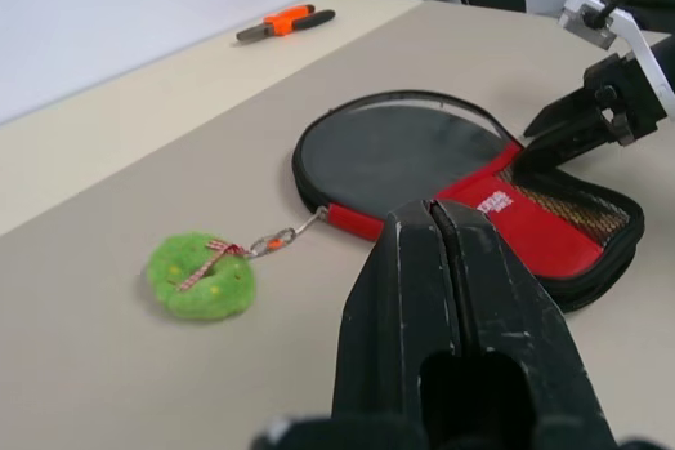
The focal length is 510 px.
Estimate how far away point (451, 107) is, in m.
0.490
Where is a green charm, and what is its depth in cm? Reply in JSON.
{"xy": [223, 293], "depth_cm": 30.5}
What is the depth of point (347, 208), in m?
0.368
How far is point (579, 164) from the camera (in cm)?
40.5
